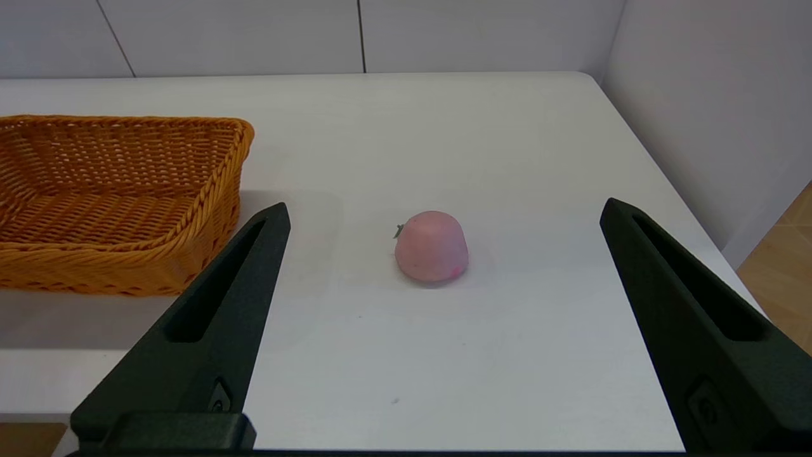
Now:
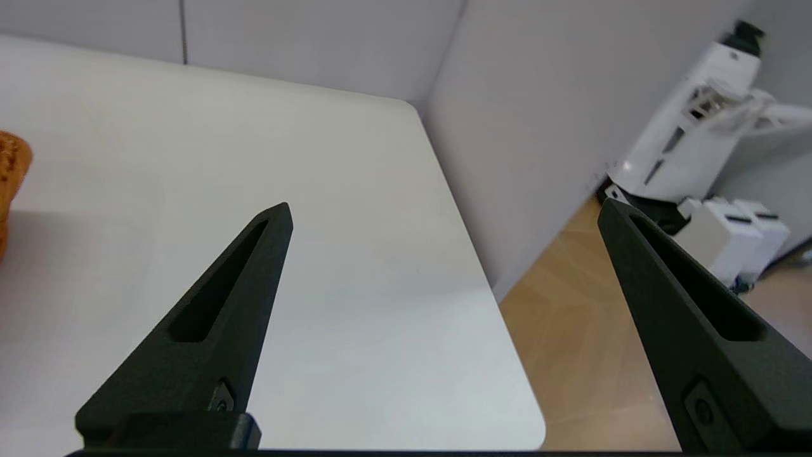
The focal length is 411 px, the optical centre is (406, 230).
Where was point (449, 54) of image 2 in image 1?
[627, 7]
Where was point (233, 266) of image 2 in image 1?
on the gripper
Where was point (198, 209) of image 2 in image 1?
[381, 181]
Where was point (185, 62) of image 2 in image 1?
[363, 72]
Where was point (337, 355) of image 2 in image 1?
[531, 310]
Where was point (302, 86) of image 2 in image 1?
[467, 76]
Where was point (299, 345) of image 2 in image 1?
[487, 298]
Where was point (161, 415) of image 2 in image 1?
on the gripper
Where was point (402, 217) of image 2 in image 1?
[590, 178]
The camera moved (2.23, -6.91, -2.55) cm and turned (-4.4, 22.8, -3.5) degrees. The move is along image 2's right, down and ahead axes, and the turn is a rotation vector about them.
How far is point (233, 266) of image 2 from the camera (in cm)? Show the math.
In image 1: it moves with the camera, so can't triangulate
Depth ≈ 9.7 cm
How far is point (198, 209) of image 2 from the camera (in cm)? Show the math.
In image 1: (381, 181)
Lens distortion: small
Corrected for the turn = (381, 181) rotated by (4.4, -22.8, 3.5) degrees = (206, 134)
Shift in y = 134 - 209 = -75 px
Pixels from centre = 134 - 230 = -96 px
Depth = (focal length · move down - pixels from centre · move ahead) / shift = (411 · (-6.91) - (-96) · (-2.55)) / (-75) = (-2840.01 - 244.8) / (-75) = -3084.81 / (-75) = 41.1 cm
